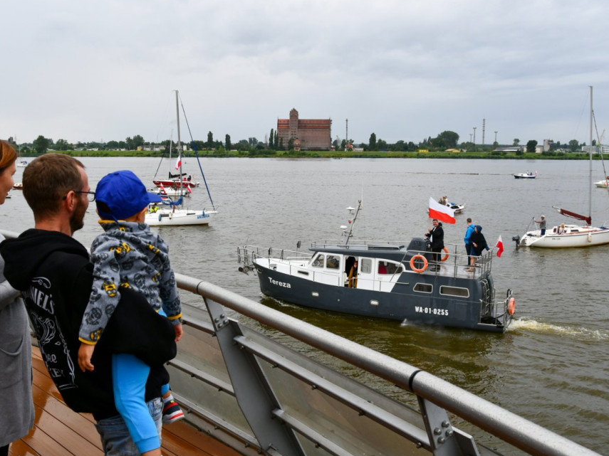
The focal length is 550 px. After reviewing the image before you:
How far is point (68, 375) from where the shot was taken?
2195 mm

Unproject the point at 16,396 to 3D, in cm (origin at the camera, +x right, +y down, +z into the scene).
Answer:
(-125, 73, 235)

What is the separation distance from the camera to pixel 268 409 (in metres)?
3.05

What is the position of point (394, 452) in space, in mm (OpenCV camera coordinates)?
(376, 935, 2283)

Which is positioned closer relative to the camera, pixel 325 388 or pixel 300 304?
pixel 325 388

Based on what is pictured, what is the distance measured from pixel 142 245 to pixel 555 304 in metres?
24.1

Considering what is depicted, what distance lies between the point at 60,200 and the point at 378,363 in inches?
55.9

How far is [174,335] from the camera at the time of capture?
2187 mm

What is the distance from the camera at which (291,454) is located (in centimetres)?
306

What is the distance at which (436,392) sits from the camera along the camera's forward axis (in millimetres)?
1721

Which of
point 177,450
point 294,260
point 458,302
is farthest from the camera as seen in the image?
point 294,260

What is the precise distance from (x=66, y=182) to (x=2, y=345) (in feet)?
2.47

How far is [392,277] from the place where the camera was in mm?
18872

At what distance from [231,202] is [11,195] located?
29386 millimetres

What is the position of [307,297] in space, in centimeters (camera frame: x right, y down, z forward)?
(10, 255, 2018)

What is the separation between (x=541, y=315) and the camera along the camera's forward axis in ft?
70.7

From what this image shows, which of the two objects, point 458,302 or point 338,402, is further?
point 458,302

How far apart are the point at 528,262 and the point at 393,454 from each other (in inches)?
1282

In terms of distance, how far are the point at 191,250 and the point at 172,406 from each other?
31021 mm

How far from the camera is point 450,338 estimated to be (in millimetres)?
18487

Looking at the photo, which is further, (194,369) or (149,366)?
(194,369)

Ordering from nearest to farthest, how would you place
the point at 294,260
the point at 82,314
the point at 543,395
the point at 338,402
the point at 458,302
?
the point at 82,314, the point at 338,402, the point at 543,395, the point at 458,302, the point at 294,260

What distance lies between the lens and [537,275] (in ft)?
94.5
